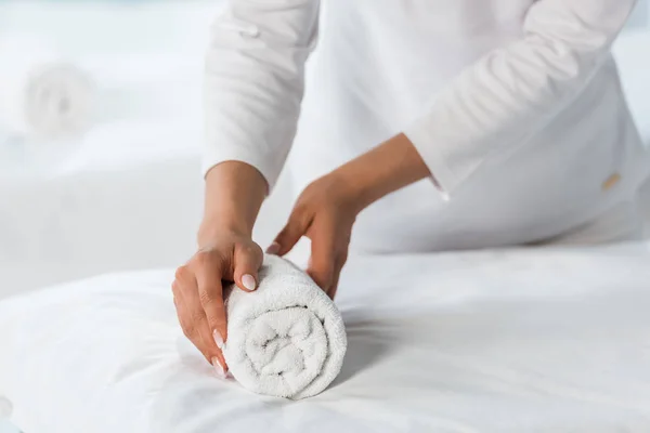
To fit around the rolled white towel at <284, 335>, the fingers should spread 12.0 centimetres.
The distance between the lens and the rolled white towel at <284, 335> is 146.3 centimetres.
